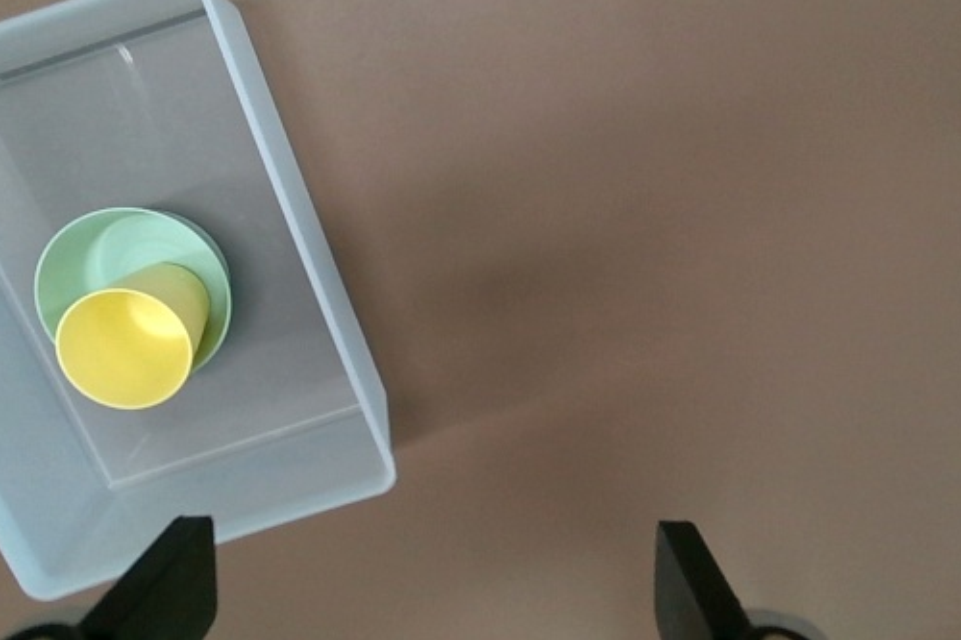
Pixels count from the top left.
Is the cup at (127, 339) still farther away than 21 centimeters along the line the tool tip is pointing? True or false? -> True
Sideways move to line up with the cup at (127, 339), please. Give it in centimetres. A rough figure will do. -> 22 left
